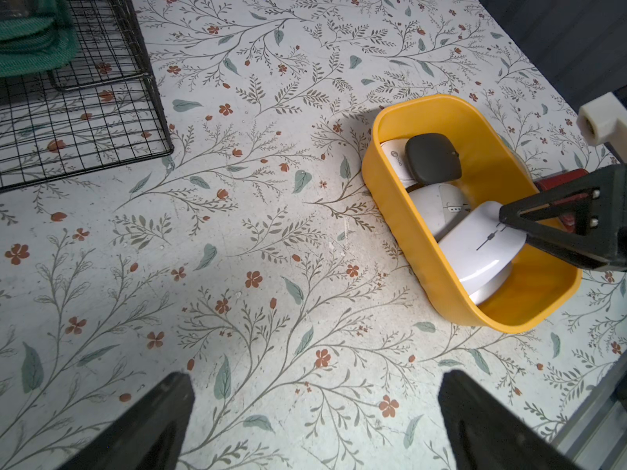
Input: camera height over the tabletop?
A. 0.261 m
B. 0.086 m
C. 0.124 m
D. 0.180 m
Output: A
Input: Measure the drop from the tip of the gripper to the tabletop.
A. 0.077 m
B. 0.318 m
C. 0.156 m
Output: C
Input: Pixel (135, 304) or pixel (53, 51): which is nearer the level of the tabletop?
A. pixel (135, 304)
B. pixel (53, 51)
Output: A
